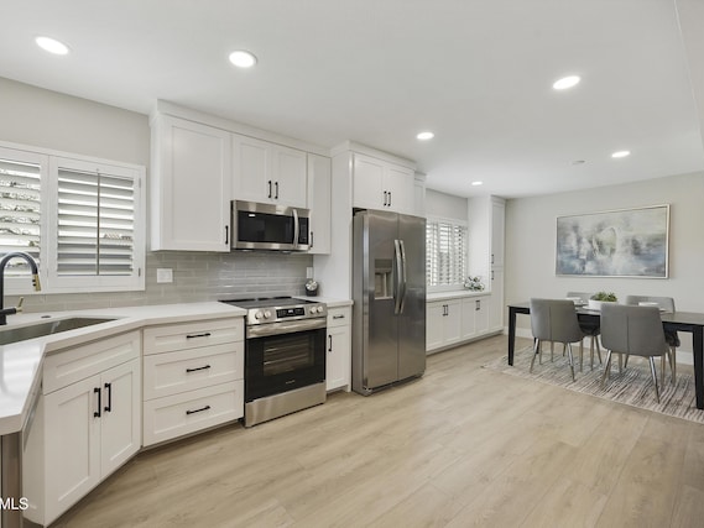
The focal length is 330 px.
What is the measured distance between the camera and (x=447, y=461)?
2.21 meters

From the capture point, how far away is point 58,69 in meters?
2.04

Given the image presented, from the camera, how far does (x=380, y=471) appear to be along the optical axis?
6.80 ft

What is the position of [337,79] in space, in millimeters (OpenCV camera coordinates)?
(-108, -1248, 2252)

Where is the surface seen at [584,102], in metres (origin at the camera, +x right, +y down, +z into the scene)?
(1.74, -1.22, 2.60)

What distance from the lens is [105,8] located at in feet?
5.12

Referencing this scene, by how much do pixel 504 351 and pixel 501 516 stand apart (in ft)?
11.7

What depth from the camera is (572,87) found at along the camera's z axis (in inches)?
93.7

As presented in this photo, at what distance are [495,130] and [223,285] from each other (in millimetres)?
2896

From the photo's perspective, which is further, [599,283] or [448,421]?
[599,283]

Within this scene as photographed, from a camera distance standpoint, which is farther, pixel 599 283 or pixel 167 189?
pixel 599 283

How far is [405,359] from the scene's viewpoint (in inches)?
140

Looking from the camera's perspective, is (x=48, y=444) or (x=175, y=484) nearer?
(x=48, y=444)

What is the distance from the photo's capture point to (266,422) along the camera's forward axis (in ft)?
8.67

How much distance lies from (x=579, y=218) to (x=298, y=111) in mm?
4897

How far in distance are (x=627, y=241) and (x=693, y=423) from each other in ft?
9.84

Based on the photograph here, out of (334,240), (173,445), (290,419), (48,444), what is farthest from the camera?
(334,240)

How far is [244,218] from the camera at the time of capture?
9.22 feet

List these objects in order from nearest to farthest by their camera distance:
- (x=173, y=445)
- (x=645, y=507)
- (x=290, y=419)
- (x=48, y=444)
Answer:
(x=48, y=444) → (x=645, y=507) → (x=173, y=445) → (x=290, y=419)

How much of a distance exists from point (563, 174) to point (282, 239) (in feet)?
13.0

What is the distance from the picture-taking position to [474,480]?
202cm

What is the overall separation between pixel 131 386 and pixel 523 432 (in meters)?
2.81

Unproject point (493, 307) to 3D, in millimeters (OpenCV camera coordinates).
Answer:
(2430, 755, 5919)
